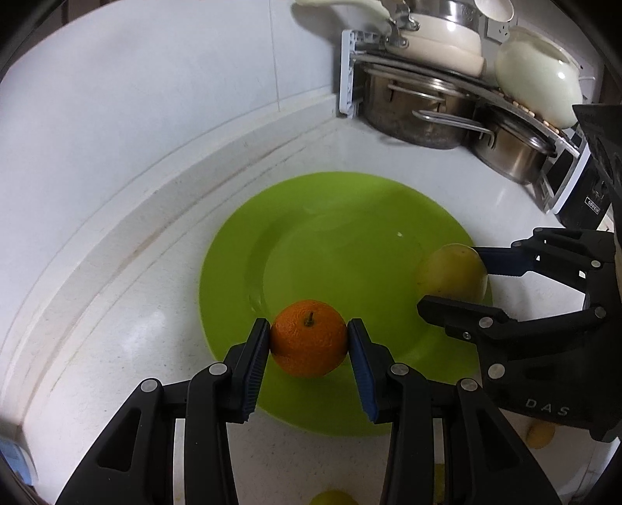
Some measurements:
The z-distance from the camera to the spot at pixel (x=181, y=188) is 0.21 metres.
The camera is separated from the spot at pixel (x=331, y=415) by 0.11 metres.
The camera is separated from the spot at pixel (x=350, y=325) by 0.11 metres.
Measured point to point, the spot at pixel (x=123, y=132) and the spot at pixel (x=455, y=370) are 0.31 metres apart.
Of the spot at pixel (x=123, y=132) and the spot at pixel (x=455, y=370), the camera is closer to the spot at pixel (x=455, y=370).
